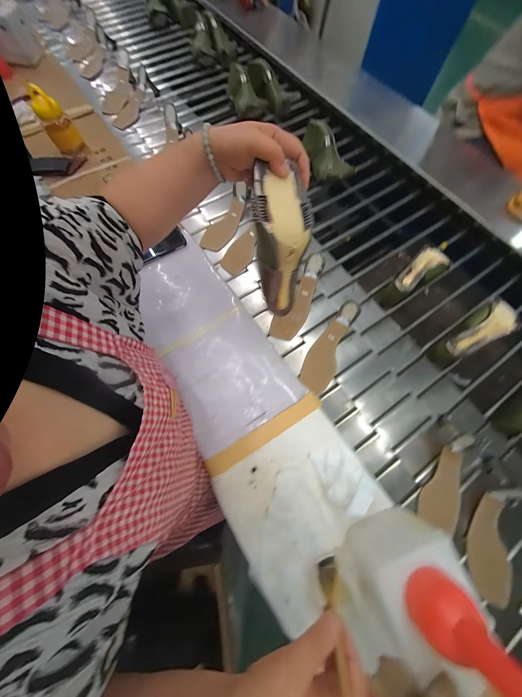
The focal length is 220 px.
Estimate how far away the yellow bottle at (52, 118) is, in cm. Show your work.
Edge pixels: (27, 82), (78, 154)
True span: about 24.8 cm
Apparent span = sqrt((78 - 27)^2 + (154 - 82)^2) = 88 px
Distance from the camera = focal length * true span / apparent span = 220 * 24.8 / 88 = 62.0 cm
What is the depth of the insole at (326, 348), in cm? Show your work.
Edge pixels: (350, 301), (312, 393)
True span: about 23.4 cm
Apparent span = sqrt((350 - 312)^2 + (393 - 301)^2) = 100 px
Distance from the camera = focal length * true span / apparent span = 220 * 23.4 / 100 = 51.5 cm
